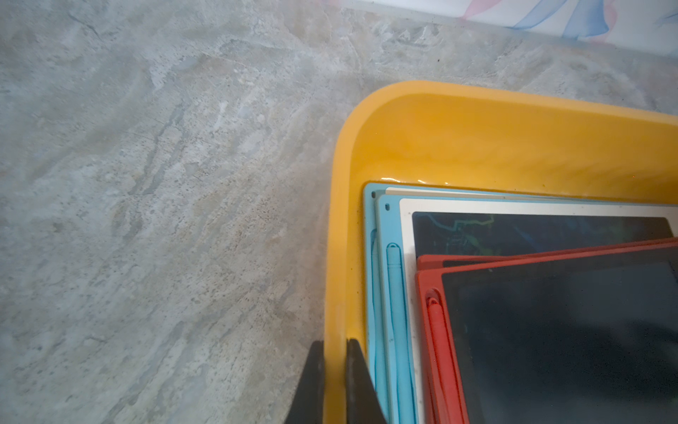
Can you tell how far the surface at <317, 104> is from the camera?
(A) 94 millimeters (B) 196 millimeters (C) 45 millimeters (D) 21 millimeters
B
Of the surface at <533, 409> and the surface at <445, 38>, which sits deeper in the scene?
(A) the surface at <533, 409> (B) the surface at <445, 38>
B
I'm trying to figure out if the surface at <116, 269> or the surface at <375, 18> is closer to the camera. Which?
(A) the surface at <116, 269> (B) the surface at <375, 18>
A
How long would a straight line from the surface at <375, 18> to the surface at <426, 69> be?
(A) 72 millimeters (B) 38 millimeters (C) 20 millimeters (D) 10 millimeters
A
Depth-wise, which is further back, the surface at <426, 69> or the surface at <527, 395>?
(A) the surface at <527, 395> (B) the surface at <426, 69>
B
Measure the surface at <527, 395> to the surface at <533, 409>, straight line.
7 millimeters
